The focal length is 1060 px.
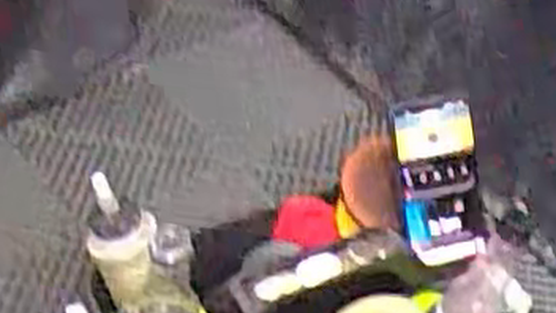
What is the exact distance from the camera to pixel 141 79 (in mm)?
1317

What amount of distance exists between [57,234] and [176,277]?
31.2 cm

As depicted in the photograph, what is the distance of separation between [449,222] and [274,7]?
1.676ft

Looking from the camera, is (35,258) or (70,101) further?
(70,101)

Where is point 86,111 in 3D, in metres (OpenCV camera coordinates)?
(-0.219, -0.051, 1.223)

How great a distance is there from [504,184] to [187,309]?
1.400 ft

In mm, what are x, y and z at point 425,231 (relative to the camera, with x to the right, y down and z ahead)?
(133, 67, 945)

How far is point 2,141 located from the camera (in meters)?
1.198

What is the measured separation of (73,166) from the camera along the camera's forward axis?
1214 millimetres

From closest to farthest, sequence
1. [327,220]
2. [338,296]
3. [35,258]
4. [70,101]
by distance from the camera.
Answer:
[338,296] < [327,220] < [35,258] < [70,101]

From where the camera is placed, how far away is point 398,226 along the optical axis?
38.31 inches

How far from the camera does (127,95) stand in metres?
1.316

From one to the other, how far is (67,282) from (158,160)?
186mm

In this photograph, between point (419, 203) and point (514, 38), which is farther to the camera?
point (514, 38)

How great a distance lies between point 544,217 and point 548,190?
33 millimetres

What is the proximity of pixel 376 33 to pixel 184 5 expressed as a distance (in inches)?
11.42

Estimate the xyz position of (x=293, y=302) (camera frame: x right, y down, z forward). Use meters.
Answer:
(0.012, 0.121, 0.875)

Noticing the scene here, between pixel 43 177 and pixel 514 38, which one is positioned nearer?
pixel 514 38

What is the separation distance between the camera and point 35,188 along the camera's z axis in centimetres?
116.6

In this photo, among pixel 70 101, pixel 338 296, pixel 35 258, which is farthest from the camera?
pixel 70 101

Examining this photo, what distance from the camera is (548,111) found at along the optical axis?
105.7cm

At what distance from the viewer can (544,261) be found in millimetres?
1117

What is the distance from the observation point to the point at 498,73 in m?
1.115
